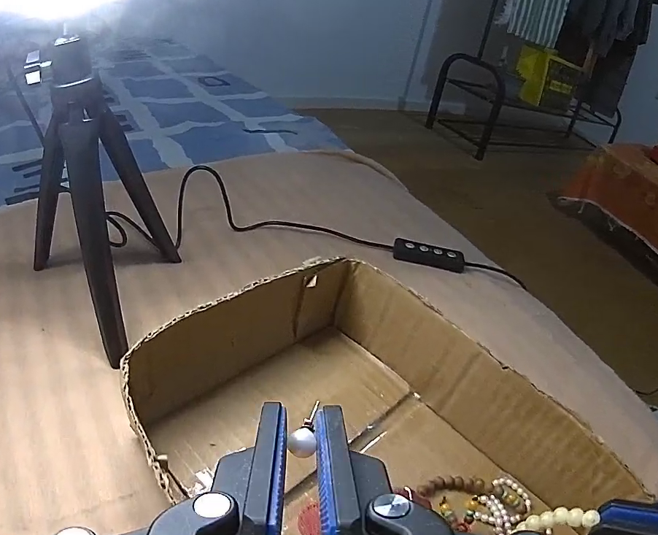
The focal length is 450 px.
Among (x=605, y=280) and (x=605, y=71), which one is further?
(x=605, y=71)

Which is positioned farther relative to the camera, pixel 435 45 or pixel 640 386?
pixel 435 45

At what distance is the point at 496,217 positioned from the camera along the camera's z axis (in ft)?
4.428

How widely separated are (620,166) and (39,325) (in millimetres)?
1660

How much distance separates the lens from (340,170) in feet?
1.840

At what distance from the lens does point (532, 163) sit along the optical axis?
1.915 metres

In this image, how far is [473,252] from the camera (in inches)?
18.79

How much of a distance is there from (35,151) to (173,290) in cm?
38.1

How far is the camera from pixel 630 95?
2399 mm

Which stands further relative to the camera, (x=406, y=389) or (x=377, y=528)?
(x=406, y=389)

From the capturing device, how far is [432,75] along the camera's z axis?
6.869ft

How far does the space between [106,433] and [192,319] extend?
8.9cm

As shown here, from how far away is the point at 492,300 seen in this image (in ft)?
1.305

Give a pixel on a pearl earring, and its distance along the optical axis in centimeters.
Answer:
[300, 442], 12.3 centimeters

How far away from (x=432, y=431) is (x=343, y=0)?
1.798 m

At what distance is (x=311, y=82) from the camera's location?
1795mm

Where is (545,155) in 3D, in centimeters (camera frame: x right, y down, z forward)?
(112.7, -59.8, 210.5)

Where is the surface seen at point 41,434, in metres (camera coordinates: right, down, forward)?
(-0.165, 0.094, 0.208)
